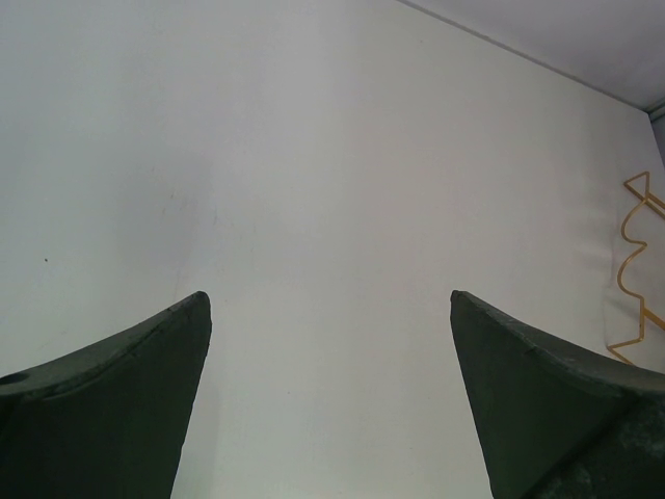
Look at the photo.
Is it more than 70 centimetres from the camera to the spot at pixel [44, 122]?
No
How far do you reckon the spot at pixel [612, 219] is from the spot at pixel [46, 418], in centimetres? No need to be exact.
81 centimetres
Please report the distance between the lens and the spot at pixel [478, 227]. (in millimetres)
552 millimetres
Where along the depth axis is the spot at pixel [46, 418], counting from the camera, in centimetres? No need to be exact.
6 centimetres
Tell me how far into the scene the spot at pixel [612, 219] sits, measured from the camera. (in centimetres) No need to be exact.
69 centimetres
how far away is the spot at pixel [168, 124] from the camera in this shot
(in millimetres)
420 millimetres
